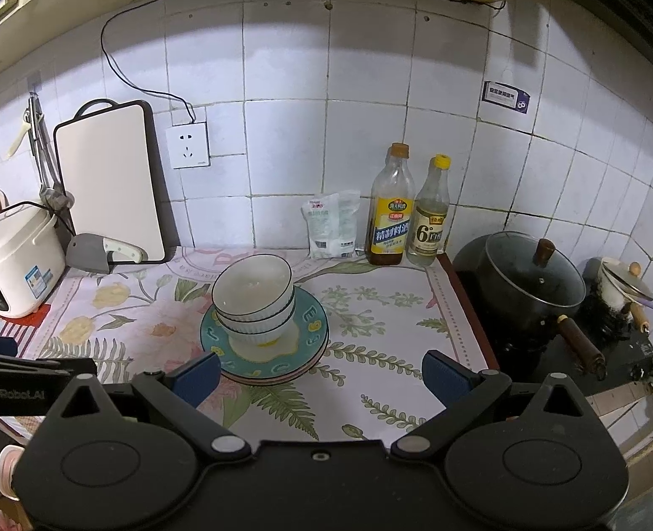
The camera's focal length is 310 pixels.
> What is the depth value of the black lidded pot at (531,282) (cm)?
It's 50.9 cm away.
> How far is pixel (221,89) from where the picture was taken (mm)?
Somewhere near 500 mm.
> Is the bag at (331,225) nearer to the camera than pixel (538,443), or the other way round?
Pretty sure it's pixel (538,443).
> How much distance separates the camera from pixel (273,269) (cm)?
It's 45.6 cm away.
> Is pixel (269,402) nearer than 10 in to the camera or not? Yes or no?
No
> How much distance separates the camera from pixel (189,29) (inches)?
It's 16.3 in away.
